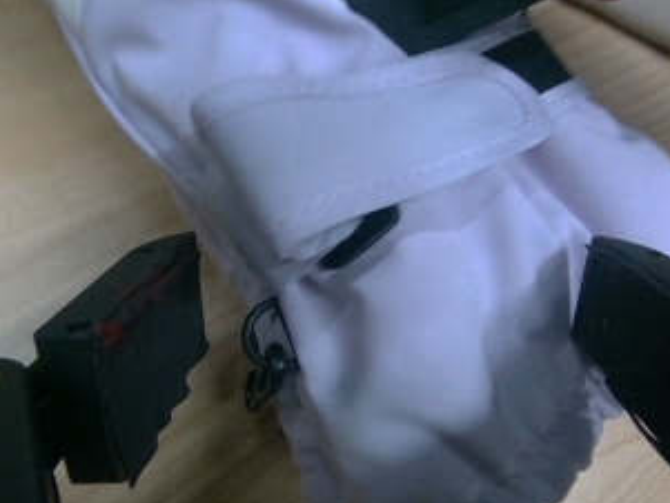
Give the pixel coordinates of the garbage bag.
Not in view
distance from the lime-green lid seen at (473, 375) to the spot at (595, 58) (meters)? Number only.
Not found
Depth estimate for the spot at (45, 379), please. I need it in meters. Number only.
0.063
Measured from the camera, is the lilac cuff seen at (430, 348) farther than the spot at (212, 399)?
Nope
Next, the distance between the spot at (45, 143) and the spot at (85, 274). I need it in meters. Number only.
0.039
